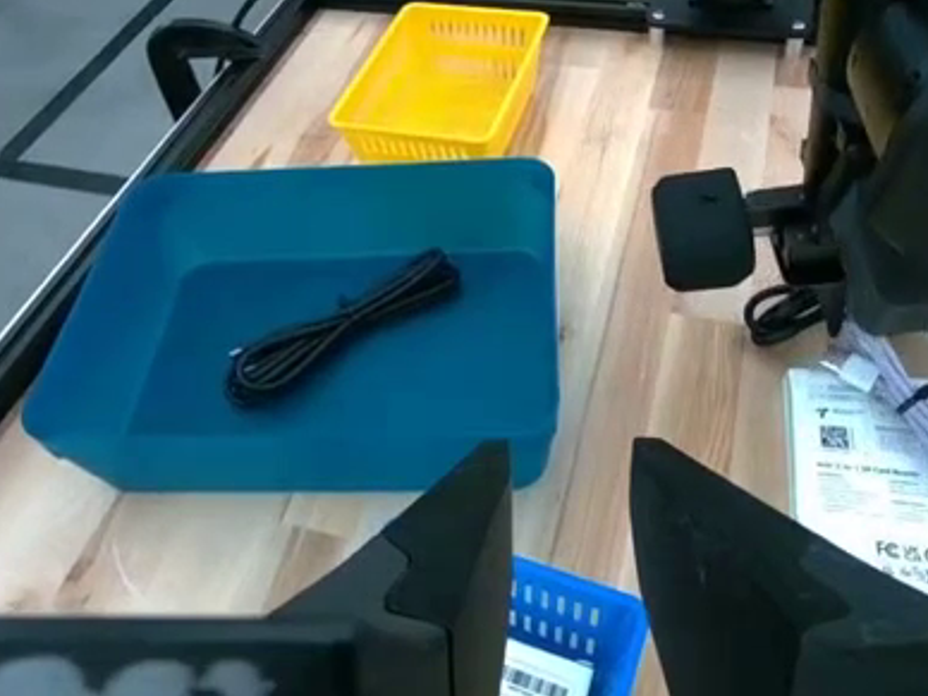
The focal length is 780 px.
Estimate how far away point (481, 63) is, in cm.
60.9
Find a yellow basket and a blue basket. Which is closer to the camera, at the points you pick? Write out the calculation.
Yellow basket: at (431, 106), depth ≈ 60.5 cm
Blue basket: at (240, 249), depth ≈ 50.0 cm
Comparison: 50.0 < 60.5
Answer: blue basket
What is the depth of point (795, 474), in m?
0.373
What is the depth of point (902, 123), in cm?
21.7
